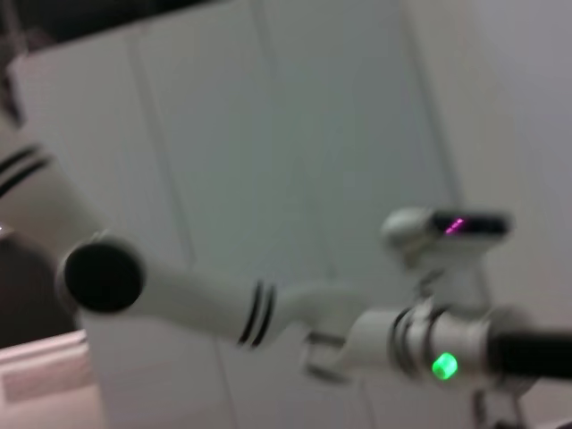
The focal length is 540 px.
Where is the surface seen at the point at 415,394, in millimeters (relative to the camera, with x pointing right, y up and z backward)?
(305, -442, -1348)

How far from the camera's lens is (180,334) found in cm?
137.5

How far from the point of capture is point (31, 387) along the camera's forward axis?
8.606 ft

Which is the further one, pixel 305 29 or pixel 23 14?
pixel 23 14

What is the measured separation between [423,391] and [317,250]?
0.428 m

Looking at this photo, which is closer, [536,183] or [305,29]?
[536,183]

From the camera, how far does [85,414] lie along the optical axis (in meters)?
2.593

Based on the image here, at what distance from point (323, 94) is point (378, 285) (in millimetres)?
497

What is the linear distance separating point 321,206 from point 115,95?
0.605m

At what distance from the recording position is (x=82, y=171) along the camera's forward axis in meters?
1.417

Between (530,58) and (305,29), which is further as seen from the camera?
(305,29)

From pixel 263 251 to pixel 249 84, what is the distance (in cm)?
42.8

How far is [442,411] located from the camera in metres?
1.343

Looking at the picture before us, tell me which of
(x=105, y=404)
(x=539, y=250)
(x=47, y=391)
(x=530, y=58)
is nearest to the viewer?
(x=530, y=58)

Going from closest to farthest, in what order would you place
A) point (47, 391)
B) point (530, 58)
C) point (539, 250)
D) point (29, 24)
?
point (530, 58), point (539, 250), point (47, 391), point (29, 24)

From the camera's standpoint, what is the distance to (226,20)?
4.537 feet

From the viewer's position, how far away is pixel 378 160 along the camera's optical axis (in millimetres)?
1335

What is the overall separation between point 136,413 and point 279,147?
75.5 centimetres

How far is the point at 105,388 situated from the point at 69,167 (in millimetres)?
566

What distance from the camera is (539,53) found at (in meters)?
0.798

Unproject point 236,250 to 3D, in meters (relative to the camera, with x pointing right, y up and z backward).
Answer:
(-0.143, -0.089, -1.391)

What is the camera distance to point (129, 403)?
1.365 metres

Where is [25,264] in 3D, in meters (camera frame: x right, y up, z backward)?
(-1.383, -0.253, -2.836)
